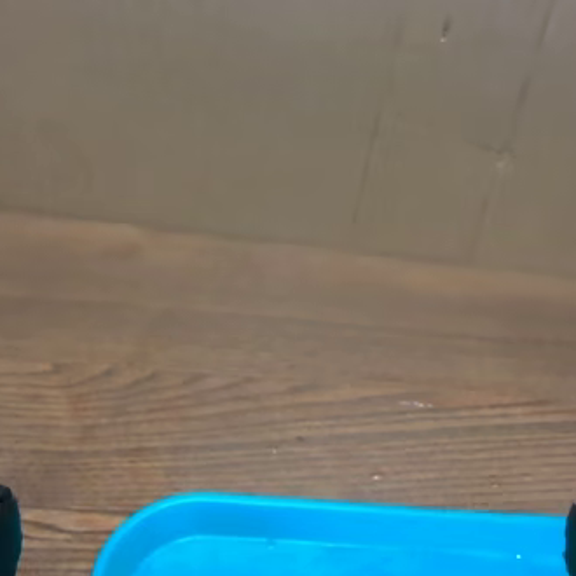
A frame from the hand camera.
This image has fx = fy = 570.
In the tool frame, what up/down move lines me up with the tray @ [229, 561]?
down: 15.4 cm
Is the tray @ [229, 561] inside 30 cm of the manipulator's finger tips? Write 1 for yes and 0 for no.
1
